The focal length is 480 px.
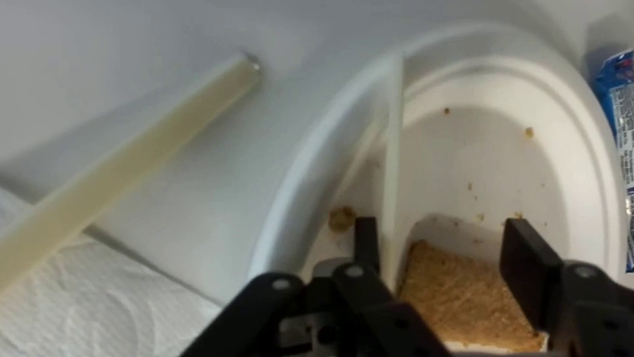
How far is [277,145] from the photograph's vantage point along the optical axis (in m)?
0.149

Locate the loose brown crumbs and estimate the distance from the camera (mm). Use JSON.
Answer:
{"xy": [341, 220], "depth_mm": 157}

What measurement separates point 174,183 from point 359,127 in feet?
0.180

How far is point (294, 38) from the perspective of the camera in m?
0.148

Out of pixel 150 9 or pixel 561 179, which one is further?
pixel 561 179

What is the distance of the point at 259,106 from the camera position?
145mm

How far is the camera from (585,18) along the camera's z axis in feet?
0.757

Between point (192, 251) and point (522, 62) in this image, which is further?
point (522, 62)

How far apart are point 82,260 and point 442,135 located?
0.128 meters

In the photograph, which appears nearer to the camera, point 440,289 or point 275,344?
point 275,344

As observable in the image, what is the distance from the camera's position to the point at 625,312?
95 millimetres

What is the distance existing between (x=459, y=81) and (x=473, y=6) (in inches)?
1.45

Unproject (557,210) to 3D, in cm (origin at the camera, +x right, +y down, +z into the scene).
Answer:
(12.1, 1.6, 23.1)

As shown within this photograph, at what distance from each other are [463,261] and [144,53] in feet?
0.443

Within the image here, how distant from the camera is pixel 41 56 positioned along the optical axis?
0.381 feet

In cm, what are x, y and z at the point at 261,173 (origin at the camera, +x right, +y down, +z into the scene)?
(-1.7, -0.1, 14.7)

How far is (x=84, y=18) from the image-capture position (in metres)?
0.120

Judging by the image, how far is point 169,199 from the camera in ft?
0.440
